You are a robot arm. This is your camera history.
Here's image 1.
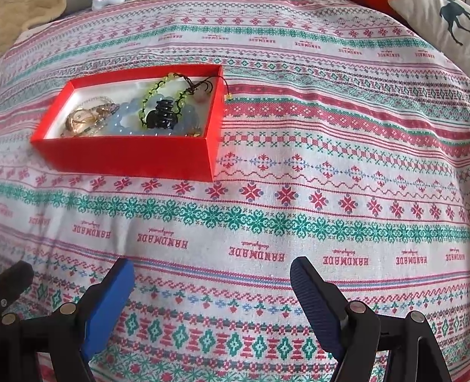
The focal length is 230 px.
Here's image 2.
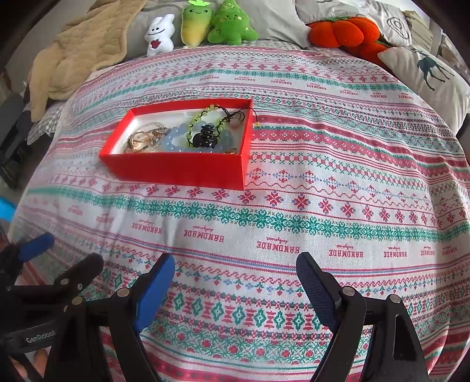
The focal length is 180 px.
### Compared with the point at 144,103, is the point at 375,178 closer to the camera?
yes

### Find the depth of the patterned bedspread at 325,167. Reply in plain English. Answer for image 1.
The patterned bedspread at 325,167 sits 7.9 inches from the camera.

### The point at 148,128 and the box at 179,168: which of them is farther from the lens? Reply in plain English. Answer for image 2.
Between the point at 148,128 and the box at 179,168, the greater distance from the camera belongs to the point at 148,128.

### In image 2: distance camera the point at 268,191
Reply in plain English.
Seen from the camera, the point at 268,191 lies at a depth of 7.4 inches.

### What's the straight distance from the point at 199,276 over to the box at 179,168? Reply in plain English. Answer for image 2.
The distance separating the point at 199,276 and the box at 179,168 is roughly 4.2 inches.

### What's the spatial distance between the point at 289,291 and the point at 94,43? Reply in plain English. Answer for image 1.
Straight-line distance, the point at 289,291 to the point at 94,43: 19.3 inches.

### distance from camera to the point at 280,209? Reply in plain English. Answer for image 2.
The camera is separated from the point at 280,209 by 7.0 inches.

